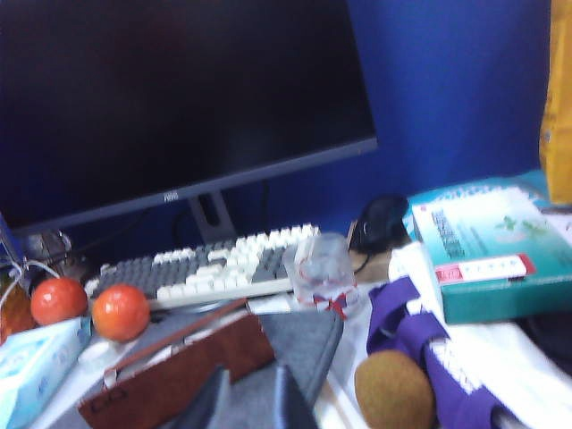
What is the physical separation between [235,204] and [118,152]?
215 millimetres

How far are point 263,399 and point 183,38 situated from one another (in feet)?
1.432

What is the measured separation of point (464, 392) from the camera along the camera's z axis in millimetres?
279

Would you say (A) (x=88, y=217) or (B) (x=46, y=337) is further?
(A) (x=88, y=217)

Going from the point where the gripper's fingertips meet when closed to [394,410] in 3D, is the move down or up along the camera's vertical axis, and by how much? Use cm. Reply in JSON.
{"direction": "down", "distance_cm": 10.5}

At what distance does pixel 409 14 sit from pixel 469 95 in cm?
14.4

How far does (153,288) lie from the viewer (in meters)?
0.651

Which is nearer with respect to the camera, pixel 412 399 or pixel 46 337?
pixel 412 399

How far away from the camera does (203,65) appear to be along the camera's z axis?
0.532 metres

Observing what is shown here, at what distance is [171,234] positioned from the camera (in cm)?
80.1

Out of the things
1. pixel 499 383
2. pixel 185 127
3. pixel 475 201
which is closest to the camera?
pixel 499 383

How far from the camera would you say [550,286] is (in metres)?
0.302

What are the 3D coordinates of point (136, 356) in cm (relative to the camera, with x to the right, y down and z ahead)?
(-16.0, 14.8, 42.3)

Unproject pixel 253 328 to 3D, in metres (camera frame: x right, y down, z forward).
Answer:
(-0.034, 0.104, 0.368)

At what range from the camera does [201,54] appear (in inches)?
20.72

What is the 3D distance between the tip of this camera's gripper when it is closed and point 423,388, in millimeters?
249

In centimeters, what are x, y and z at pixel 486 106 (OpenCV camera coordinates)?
(28.7, -15.6, 60.0)

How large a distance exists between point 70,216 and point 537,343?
2.143 feet

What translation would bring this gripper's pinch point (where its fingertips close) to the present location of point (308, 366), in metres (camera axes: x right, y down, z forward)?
(0.025, 0.102, 0.274)

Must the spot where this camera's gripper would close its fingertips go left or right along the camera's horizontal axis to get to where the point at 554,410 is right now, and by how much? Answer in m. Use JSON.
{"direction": "right", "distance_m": 0.172}

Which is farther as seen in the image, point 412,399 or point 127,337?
point 127,337

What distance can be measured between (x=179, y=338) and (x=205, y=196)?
1.057 feet

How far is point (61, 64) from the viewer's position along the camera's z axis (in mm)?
569

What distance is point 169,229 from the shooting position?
79.7cm

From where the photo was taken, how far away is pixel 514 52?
568 mm

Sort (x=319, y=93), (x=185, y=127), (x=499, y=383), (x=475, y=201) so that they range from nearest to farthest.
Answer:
(x=499, y=383) → (x=475, y=201) → (x=319, y=93) → (x=185, y=127)

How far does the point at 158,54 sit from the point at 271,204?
0.987 ft
